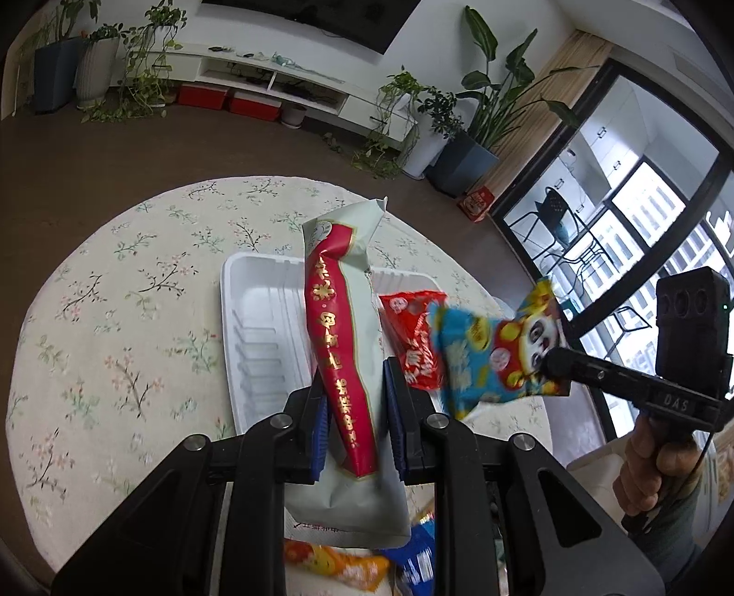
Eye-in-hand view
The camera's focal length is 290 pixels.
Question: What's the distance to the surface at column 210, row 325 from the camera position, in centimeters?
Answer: 25.5cm

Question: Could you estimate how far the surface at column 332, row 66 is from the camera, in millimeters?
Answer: 1503mm

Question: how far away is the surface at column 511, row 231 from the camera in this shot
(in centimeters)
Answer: 244.5cm

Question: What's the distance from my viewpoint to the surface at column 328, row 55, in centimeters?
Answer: 142.2cm

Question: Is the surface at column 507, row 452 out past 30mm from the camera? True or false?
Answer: True

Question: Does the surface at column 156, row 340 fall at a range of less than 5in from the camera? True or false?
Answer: False

